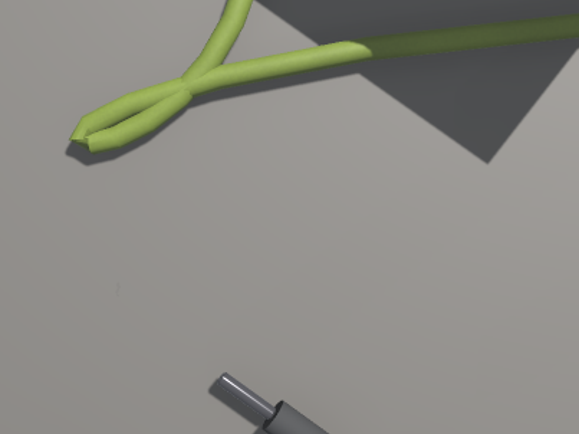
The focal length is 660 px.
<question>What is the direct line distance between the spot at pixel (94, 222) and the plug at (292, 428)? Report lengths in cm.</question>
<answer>7.7 cm.</answer>
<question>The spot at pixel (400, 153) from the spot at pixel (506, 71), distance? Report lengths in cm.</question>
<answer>3.4 cm.</answer>
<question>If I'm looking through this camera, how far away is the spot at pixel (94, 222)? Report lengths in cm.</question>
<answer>18.0 cm.</answer>
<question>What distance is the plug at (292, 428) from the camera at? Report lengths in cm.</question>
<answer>17.6 cm.</answer>
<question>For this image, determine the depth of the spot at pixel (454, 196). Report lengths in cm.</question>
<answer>17.4 cm.</answer>
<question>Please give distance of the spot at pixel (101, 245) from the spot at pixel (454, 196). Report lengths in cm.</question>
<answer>9.5 cm.</answer>
